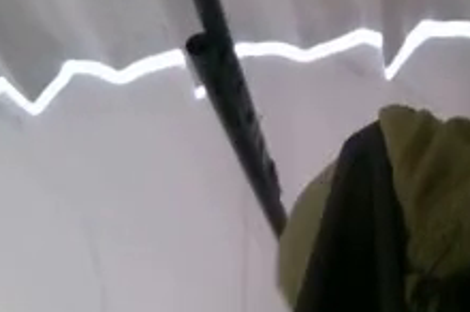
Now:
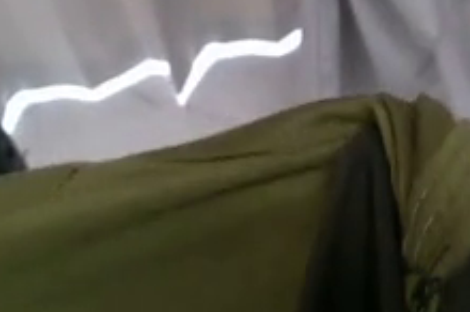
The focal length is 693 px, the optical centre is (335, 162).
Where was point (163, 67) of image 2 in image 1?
[375, 38]
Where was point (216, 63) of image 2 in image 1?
[427, 40]
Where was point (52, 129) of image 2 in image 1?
[262, 83]
